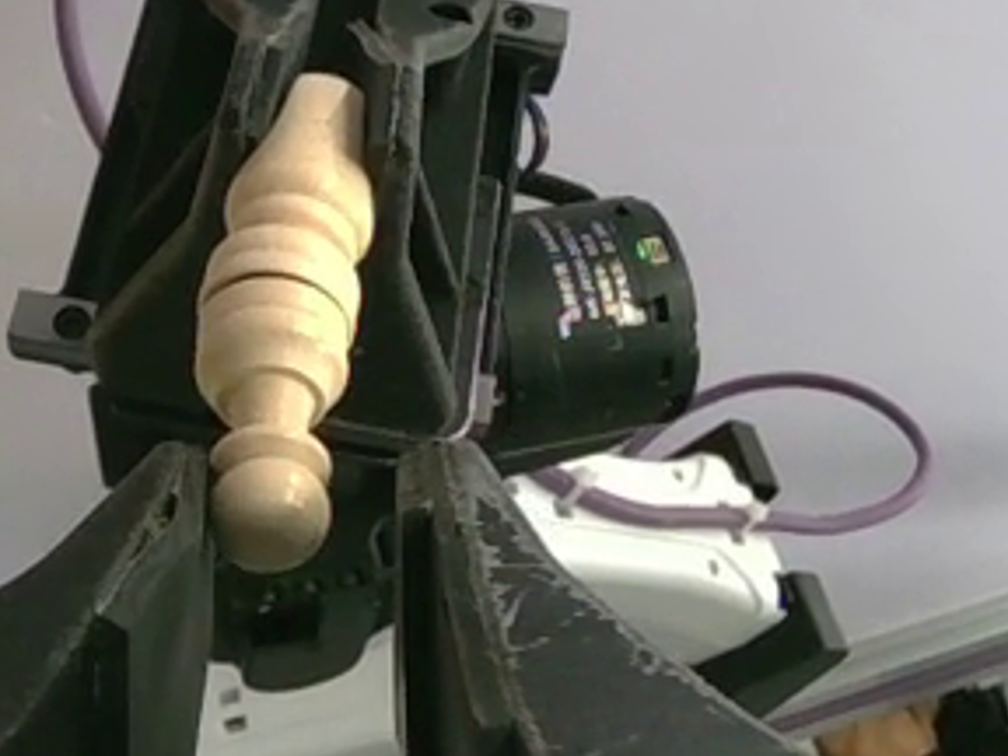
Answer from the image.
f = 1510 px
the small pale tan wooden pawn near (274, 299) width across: 1.6cm
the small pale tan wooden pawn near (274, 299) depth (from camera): 15.1cm
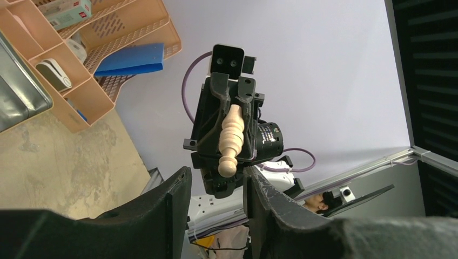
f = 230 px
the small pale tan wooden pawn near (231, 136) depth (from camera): 15.7cm
